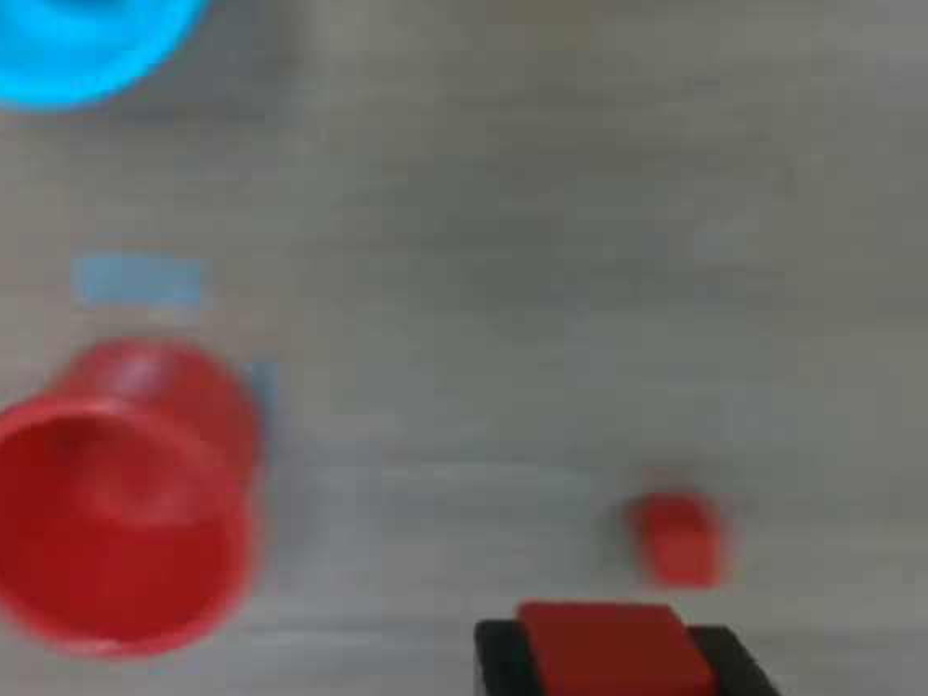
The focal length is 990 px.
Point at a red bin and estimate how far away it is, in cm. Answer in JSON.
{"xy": [99, 498], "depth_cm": 36.9}
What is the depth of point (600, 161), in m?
0.333
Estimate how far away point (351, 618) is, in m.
0.405
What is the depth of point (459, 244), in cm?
34.5
